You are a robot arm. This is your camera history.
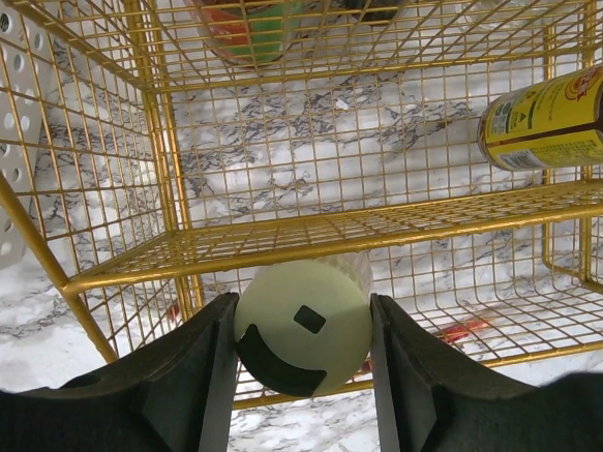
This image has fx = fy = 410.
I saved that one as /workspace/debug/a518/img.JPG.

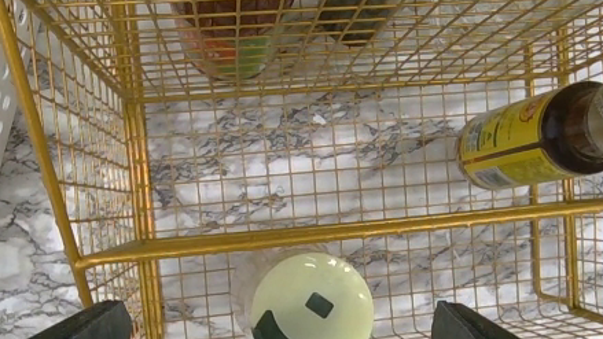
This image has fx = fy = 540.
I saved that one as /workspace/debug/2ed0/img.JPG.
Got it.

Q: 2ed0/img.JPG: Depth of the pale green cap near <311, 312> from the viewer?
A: ~7.9 inches
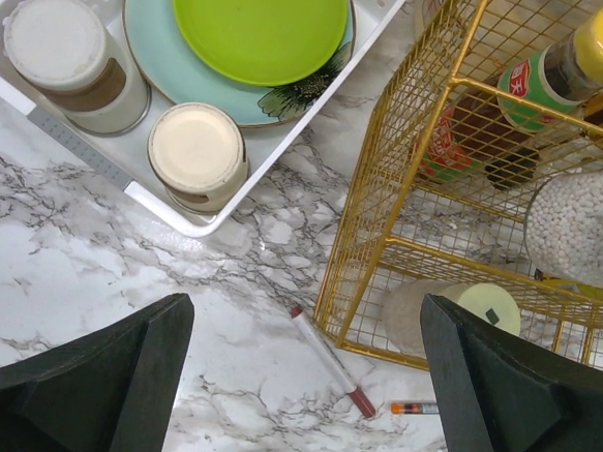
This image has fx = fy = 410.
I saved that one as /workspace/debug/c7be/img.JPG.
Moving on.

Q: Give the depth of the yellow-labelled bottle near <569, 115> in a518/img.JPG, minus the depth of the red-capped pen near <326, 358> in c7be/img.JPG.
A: -8.5 inches
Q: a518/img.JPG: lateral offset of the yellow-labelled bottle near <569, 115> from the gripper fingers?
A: 4.0 inches right
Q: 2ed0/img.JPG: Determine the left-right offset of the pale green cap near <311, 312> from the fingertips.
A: 0.4 inches right
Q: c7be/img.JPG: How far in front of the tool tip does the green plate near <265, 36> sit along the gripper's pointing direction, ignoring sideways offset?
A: ~12.0 inches
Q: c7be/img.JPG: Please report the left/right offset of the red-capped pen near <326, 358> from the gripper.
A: 0.4 inches right
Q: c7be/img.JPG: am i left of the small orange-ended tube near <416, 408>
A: yes
